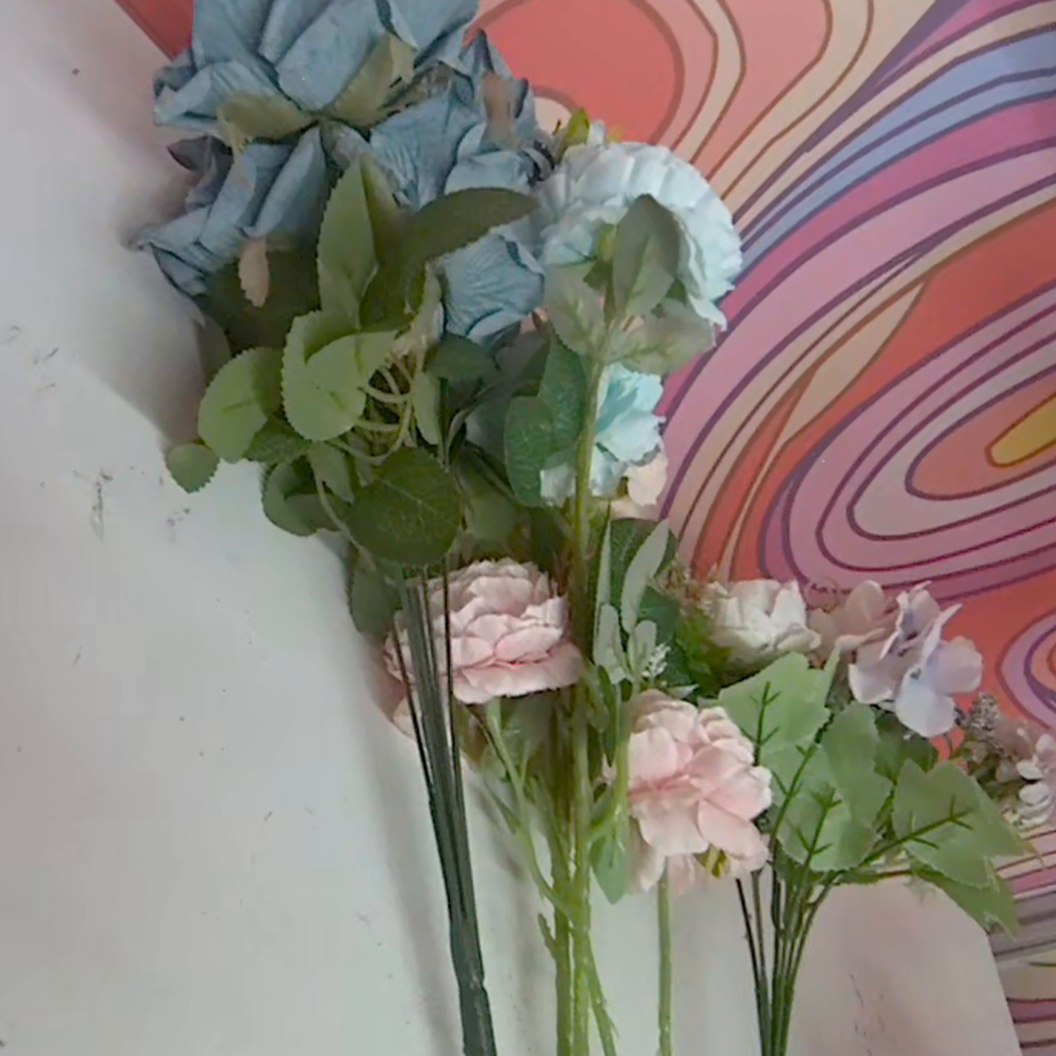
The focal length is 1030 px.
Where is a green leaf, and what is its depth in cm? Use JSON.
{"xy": [407, 513], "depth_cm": 30.1}
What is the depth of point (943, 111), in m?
0.453
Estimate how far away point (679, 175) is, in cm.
33.9
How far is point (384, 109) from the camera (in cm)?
31.8
